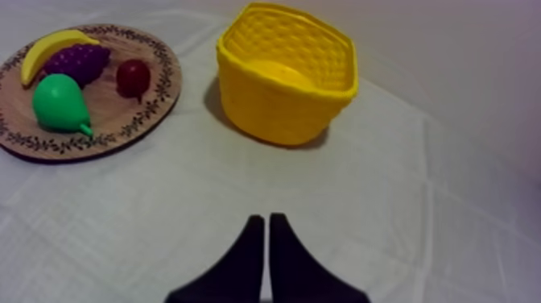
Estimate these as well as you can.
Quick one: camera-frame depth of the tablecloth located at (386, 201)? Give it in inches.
About 16.1 in
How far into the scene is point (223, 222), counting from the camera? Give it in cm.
About 31.7 cm
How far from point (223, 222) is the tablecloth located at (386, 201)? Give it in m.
About 0.225 m
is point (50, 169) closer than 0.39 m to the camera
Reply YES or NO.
YES
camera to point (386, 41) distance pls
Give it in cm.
About 56.1 cm
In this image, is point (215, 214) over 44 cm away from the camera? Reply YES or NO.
NO
